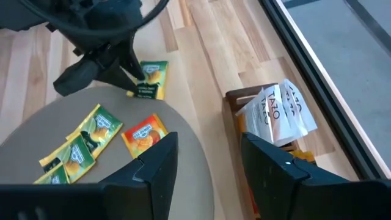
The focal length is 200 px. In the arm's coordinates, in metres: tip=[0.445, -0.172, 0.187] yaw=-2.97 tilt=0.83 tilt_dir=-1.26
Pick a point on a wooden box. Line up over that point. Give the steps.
Wooden box: at (243, 102)
Where the gripper would land: (222, 181)
Gap right in the image ≈ 0.035 m
Gap up in the image ≈ 0.094 m
Image right, in the arm's axes = (cos(yaw), sin(yaw)) = (cos(-2.97), sin(-2.97)) = (-0.985, -0.171)
Image up, in the arm's axes = (-sin(yaw), cos(yaw)) = (0.171, -0.985)
Move = gap right · image right + gap up · image up = 0.035 · (-0.985, -0.171) + 0.094 · (0.171, -0.985) = (-0.018, -0.099) m
Target = tip + move = (0.445, -0.172) + (-0.018, -0.099) = (0.427, -0.271) m
Distance to move = √((-0.018)² + (-0.099)²) = 0.101 m
Already lined up (within 0.02 m)? 0.101 ≥ 0.02, so no
